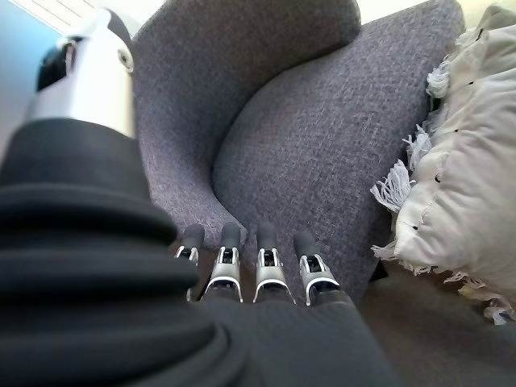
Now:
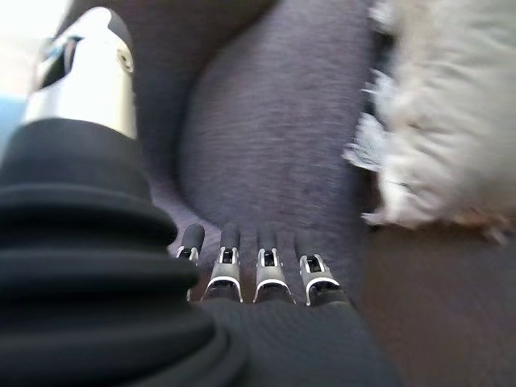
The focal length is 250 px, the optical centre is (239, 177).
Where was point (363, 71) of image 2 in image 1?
[408, 124]
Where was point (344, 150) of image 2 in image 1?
[373, 185]
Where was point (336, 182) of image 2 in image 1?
[357, 210]
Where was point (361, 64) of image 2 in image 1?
[407, 117]
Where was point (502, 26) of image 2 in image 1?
out of view
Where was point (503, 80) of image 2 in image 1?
out of view
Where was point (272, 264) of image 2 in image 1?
on the gripper
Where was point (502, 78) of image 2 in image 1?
out of view
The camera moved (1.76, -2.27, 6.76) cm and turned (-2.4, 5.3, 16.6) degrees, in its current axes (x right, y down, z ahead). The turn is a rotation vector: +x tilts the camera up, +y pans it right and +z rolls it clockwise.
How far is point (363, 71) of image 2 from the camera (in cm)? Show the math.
Match in image 1: (408, 124)
Lens distortion: too large to triangulate
Estimated depth ~ 37.9 cm
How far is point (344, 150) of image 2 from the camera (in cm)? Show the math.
Match in image 1: (373, 185)
Lens distortion: small
Corrected for the turn = (373, 185) rotated by (2.4, -5.3, -16.6) degrees = (341, 141)
Parallax in y = 141 - 150 = -9 px, too small to triangulate
Estimated depth ~ 36.3 cm
